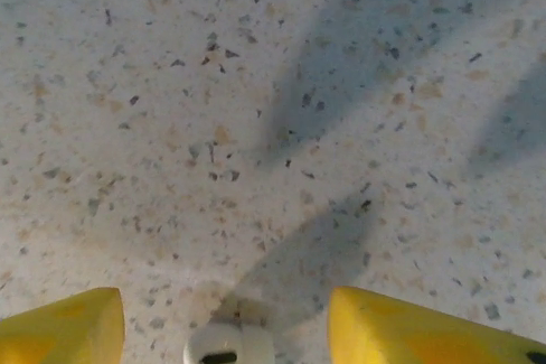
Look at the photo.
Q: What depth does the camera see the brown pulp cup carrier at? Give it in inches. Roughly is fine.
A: no brown pulp cup carrier visible
